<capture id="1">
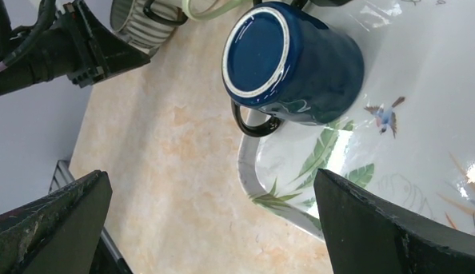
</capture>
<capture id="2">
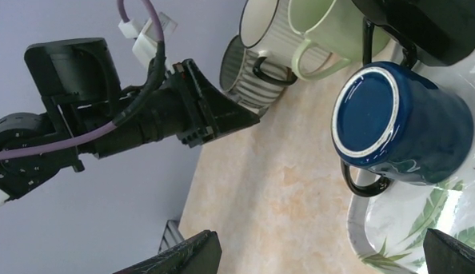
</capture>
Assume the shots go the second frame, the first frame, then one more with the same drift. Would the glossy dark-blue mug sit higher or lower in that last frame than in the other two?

higher

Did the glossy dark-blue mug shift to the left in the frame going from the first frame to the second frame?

no

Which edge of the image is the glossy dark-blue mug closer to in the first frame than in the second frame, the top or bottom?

top

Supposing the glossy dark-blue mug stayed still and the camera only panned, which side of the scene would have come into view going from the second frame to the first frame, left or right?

right

